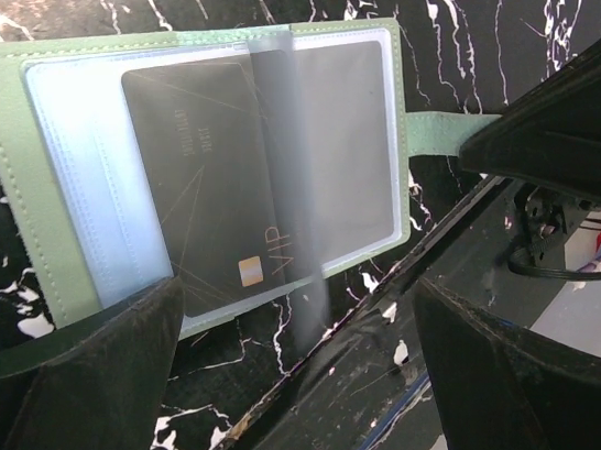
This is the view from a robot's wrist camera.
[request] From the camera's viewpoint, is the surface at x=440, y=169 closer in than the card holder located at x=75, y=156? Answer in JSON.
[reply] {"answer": false}
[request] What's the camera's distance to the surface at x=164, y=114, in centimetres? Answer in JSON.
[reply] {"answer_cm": 14.2}
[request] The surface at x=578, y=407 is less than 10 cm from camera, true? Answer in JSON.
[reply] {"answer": true}
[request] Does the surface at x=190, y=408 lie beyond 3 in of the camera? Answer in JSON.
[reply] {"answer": true}
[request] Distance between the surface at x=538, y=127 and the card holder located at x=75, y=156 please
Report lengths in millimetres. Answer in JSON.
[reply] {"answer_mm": 174}
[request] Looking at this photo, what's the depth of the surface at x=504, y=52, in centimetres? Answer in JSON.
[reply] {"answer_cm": 24.9}
